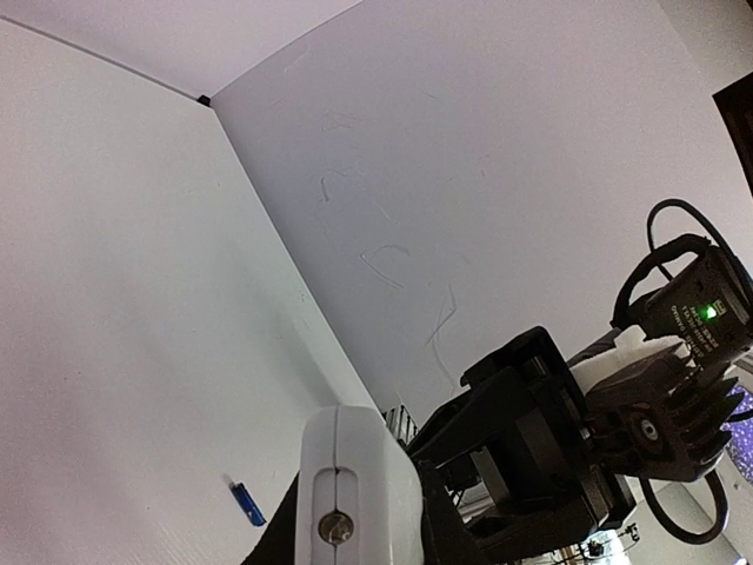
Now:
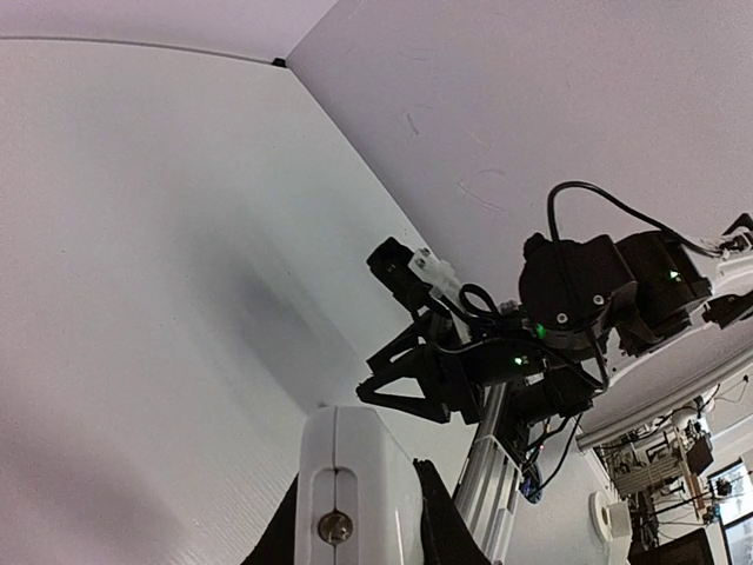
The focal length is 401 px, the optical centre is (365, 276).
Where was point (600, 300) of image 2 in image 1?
moved
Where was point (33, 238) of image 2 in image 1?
out of view
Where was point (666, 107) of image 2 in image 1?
[573, 206]
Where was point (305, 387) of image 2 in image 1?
[208, 457]
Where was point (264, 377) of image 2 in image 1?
[167, 445]
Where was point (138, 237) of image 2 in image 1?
[45, 270]
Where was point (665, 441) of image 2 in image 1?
hidden
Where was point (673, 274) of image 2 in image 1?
moved
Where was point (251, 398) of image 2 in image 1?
[155, 468]
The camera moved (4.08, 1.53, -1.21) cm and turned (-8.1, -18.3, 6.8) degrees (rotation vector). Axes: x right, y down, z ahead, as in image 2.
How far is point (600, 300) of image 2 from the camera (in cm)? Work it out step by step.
In image 1: it moved, so can't triangulate
Estimated depth ≈ 19.7 cm
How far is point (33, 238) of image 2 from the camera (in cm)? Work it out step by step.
In image 1: out of view, so can't triangulate
Estimated depth ≈ 22.8 cm
